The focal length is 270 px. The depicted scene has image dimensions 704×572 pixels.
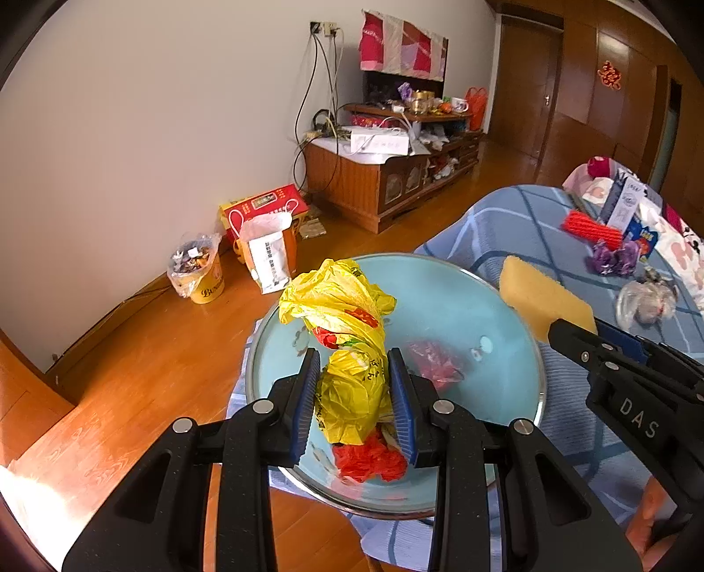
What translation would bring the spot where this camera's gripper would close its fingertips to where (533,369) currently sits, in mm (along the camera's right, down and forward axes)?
(135, 25, 33)

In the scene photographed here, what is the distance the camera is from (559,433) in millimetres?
131

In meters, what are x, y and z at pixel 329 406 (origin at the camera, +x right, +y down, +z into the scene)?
(-0.009, 0.045, 0.098)

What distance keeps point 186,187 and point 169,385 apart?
0.78m

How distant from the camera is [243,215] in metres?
0.98

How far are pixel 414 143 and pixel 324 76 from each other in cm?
59.5

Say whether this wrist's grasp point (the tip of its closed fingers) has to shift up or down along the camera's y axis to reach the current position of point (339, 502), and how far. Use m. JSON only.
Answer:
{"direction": "down", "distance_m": 0.082}

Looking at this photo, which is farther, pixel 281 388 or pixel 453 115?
pixel 453 115

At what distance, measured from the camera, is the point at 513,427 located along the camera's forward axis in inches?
2.42

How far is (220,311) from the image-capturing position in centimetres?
96.5

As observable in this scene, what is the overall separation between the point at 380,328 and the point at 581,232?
385 mm

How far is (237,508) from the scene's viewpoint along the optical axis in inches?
1.52

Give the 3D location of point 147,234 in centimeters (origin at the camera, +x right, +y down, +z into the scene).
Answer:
(-84.7, -22.8, 86.8)

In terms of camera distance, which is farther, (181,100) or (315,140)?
(315,140)

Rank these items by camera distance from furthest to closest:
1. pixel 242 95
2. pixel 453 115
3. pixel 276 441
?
pixel 453 115 → pixel 242 95 → pixel 276 441

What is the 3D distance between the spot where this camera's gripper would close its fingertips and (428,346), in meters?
0.19

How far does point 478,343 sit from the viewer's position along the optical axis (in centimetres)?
24.8

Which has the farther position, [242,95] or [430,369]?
[242,95]

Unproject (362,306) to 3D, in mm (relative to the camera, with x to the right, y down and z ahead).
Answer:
(5, 8, 134)

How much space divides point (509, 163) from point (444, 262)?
3160 mm

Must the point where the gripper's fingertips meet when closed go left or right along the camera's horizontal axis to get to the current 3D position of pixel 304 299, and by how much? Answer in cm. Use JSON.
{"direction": "left", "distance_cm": 2.4}

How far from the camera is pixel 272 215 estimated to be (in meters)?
0.98

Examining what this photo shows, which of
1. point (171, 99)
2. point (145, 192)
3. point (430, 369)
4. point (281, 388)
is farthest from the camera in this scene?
point (145, 192)

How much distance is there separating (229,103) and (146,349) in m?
1.05

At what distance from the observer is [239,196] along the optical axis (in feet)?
3.75

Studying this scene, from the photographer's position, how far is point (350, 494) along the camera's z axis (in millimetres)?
132

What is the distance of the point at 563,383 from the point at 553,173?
356.0 centimetres
